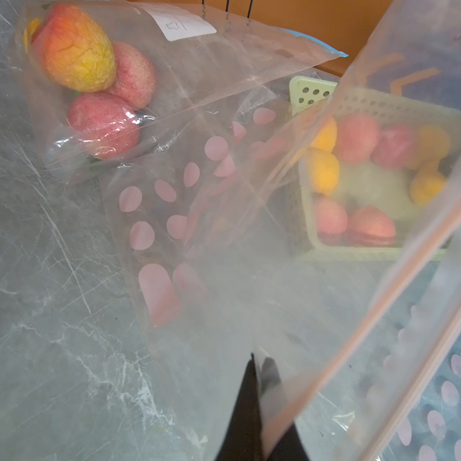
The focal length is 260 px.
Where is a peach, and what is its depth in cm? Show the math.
Location: (100, 116)
Edge pixels: (82, 139), (127, 105)
Span in the image = √((127 - 82)² + (139 - 105)²) = 56 px
True span ≈ 5.6 cm
Distance from the camera = focal length · true span / span in the image = 260 · 5.6 / 56 = 26.0 cm
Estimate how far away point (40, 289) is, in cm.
24.5
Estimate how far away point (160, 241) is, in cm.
28.9
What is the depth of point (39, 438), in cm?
21.3
